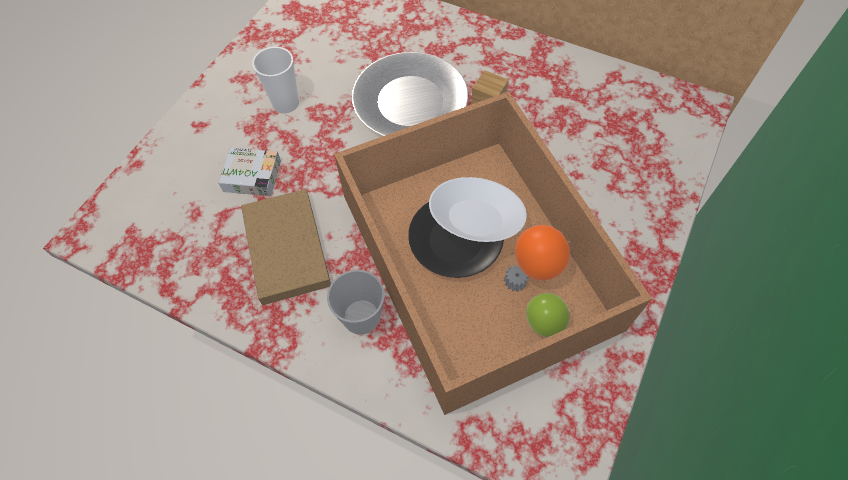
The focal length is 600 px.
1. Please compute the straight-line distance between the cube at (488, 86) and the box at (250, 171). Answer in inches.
17.4 inches
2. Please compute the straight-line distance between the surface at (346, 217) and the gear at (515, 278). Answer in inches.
11.7 inches
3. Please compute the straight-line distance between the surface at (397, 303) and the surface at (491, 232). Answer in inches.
7.3 inches
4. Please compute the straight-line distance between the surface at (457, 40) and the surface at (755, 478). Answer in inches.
36.3 inches
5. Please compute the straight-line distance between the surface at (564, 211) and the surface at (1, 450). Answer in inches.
62.6 inches
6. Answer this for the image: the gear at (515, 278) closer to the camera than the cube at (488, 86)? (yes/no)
yes
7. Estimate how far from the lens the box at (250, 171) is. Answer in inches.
40.0 inches
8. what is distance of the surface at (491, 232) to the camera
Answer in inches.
36.6 inches
